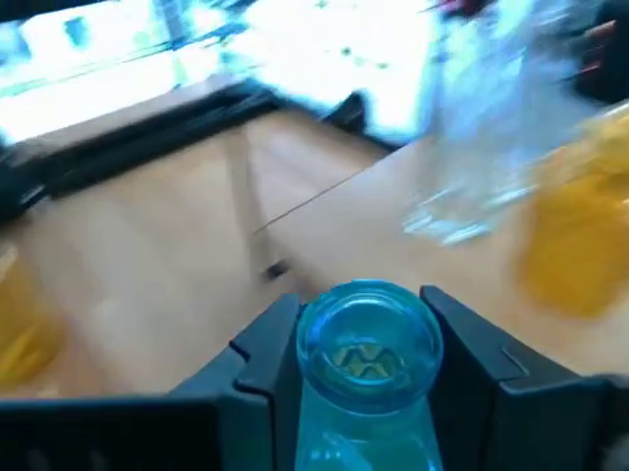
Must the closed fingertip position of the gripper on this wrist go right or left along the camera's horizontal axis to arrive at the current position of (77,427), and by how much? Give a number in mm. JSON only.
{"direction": "left", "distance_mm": 31}

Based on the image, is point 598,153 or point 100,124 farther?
point 100,124

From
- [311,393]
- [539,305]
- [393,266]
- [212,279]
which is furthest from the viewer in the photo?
[212,279]

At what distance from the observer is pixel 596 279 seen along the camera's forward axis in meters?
0.212

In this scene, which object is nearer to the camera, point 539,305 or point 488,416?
point 488,416

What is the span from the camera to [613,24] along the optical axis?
2206mm

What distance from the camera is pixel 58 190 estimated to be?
0.440 metres

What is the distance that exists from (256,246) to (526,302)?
0.215 metres

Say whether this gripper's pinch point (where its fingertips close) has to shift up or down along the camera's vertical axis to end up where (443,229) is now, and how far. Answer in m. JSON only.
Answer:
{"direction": "up", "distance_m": 0.023}

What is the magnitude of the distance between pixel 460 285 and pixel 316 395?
193 millimetres

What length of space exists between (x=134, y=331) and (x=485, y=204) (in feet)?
0.908

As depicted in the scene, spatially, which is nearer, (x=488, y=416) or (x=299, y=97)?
(x=488, y=416)

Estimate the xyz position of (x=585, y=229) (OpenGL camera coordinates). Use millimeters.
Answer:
(130, 3, -202)

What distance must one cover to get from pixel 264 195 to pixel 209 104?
0.702ft

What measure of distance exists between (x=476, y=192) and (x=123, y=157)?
1.225 feet

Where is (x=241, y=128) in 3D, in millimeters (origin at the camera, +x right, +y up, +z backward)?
(-93, 136, -545)

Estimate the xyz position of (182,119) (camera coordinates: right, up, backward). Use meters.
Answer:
(-0.167, 0.147, -0.540)

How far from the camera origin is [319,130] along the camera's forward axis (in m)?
0.528

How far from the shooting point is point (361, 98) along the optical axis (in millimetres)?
516

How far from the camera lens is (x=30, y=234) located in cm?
40.2

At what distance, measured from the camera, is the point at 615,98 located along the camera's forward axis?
2329mm

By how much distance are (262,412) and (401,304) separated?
0.040 m

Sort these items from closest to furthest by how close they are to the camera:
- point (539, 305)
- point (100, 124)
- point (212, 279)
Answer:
1. point (539, 305)
2. point (212, 279)
3. point (100, 124)

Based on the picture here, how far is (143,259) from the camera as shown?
365 mm

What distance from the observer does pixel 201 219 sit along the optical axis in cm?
40.5

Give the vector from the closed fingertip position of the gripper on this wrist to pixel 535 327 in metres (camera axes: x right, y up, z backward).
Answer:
(0.113, -0.033, -0.128)

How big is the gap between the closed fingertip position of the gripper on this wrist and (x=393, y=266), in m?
0.175
